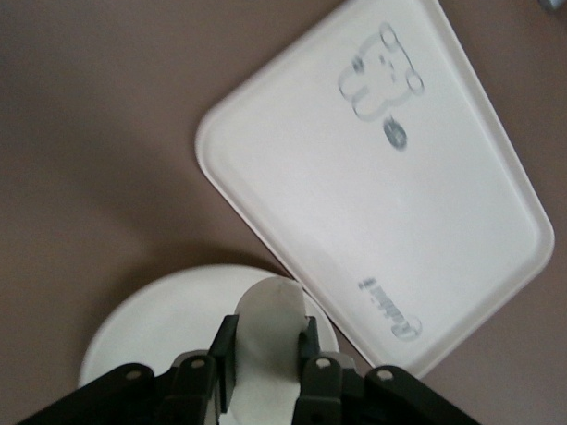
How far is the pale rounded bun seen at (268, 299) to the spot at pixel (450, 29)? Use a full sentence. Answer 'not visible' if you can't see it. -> The distance from the pale rounded bun seen at (268, 299) to the spot at pixel (450, 29) is 26.4 cm.
